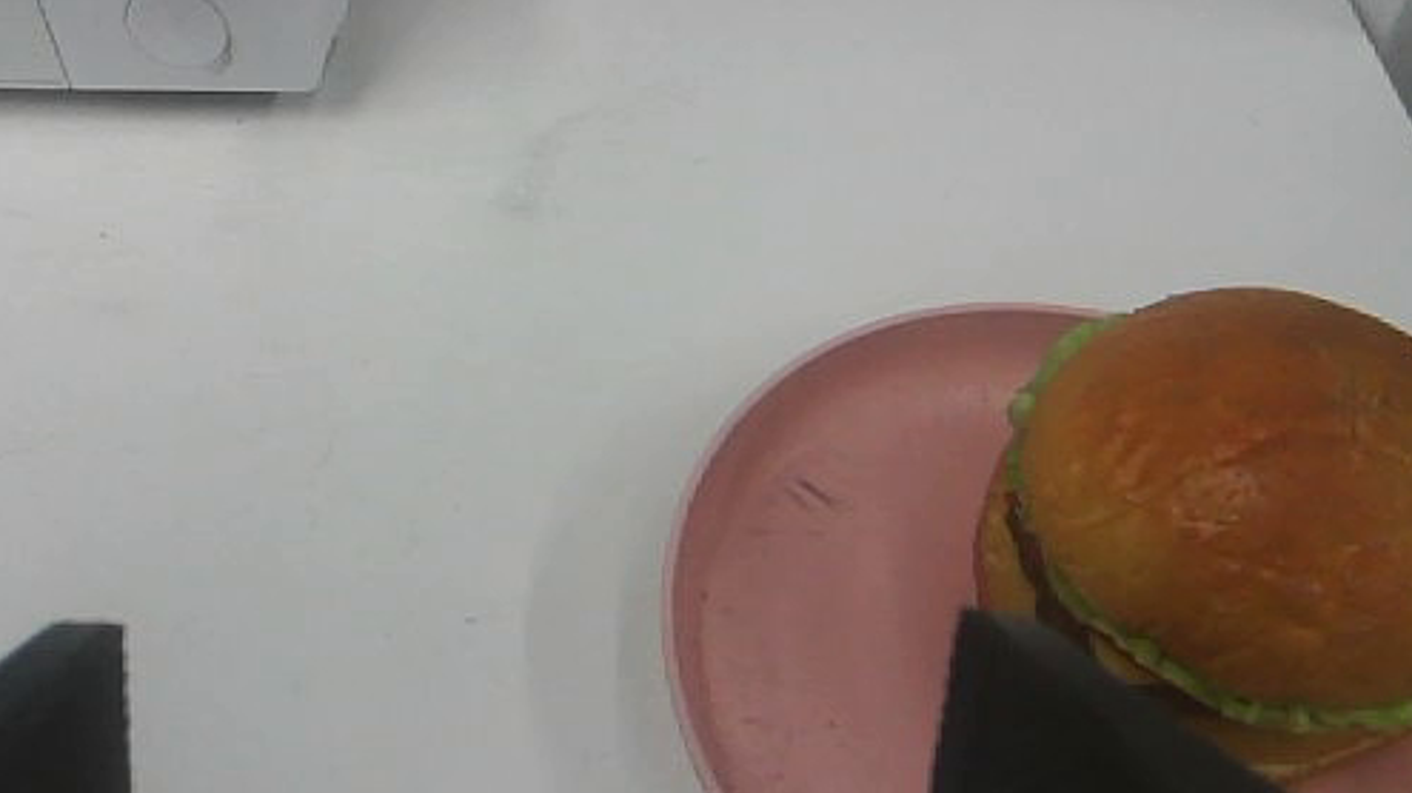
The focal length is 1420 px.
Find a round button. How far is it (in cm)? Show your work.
Position in the image: (181, 32)
Opposite edges: (126, 27), (226, 27)
Apparent size = 226 - 126 = 100 px
Actual size ≈ 3.5 cm
Depth = focal length × actual size / apparent size = 1420 × 3.5 / 100 = 49.7 cm
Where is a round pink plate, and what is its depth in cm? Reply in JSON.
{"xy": [828, 520], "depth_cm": 41.5}
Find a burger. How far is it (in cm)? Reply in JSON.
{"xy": [1213, 503], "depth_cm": 29.6}
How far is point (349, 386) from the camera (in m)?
0.454
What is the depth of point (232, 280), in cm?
48.5
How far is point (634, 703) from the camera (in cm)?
38.2
